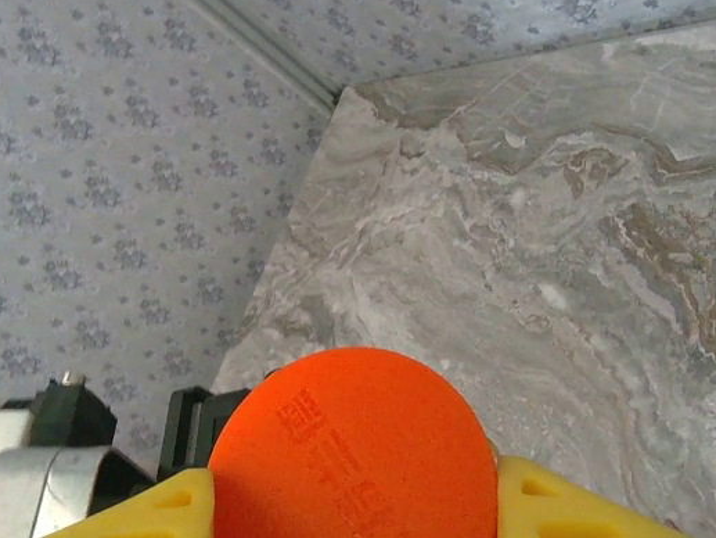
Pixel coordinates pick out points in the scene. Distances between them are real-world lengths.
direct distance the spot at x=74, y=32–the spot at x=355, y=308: 468mm
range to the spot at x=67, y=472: 98mm
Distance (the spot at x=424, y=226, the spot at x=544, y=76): 193mm
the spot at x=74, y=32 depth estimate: 643mm
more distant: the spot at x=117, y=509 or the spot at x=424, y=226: the spot at x=424, y=226
